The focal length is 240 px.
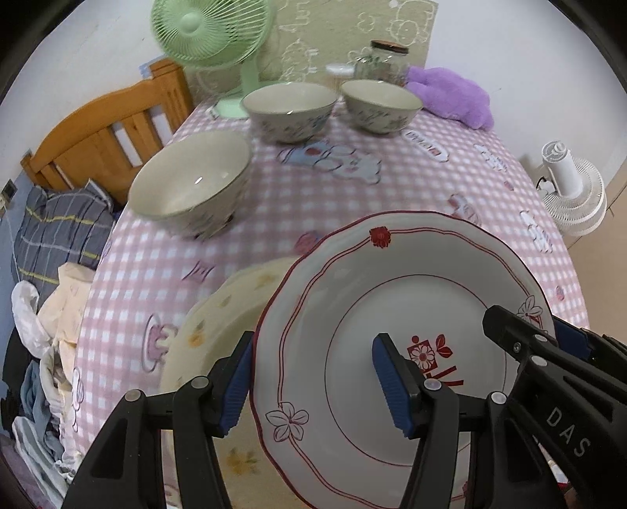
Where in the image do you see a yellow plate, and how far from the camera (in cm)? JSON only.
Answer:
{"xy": [220, 313], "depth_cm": 15.3}

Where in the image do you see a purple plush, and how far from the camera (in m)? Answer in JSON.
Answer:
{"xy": [455, 94], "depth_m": 0.334}

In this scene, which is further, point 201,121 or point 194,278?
point 201,121

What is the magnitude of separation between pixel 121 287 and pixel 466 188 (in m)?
0.456

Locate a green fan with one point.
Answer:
(220, 47)

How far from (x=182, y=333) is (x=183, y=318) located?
0.049 metres

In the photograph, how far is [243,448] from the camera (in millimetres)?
128

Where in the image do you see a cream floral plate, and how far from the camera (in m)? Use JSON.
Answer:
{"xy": [212, 333], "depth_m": 0.147}

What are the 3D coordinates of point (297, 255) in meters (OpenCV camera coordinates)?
(-0.017, -0.017, 0.221)

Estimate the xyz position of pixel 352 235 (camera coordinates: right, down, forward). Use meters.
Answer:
(0.020, -0.021, 0.128)

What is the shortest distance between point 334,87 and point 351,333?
1.496ft

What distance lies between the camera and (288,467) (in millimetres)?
81

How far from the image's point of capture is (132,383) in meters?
0.158

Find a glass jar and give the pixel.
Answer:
[382,63]

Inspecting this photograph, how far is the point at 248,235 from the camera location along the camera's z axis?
23.1 cm

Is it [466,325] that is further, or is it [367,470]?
[466,325]

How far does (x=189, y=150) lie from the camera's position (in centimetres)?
20.9

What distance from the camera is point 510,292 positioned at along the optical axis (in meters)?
0.114

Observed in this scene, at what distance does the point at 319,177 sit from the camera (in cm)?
27.2

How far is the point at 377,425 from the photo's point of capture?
10.6 centimetres

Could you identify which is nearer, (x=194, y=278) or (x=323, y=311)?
(x=323, y=311)

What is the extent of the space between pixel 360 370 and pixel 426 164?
1.005ft
